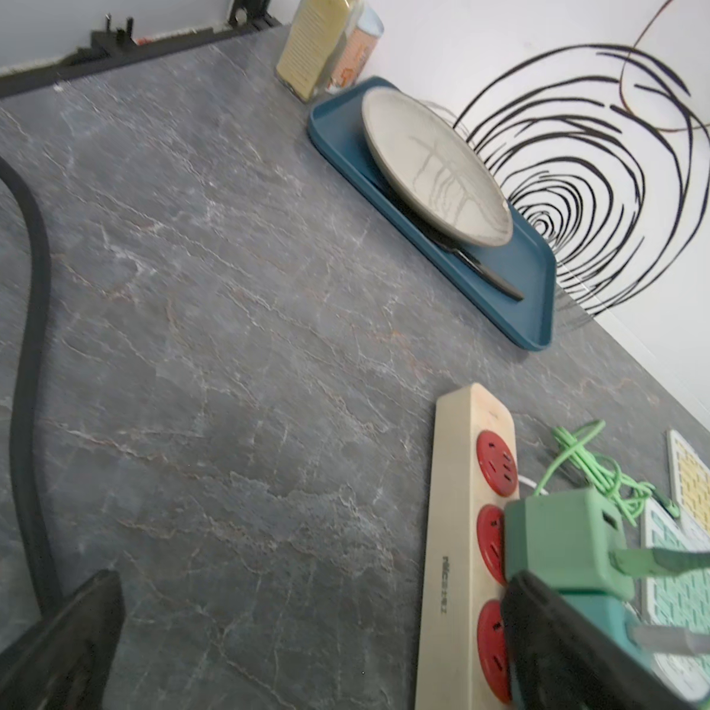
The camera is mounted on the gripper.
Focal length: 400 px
Tell me the gap between the fingertips and the power strip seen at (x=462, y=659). Report lengths in centimeters. A rough figure will do.
=> 12
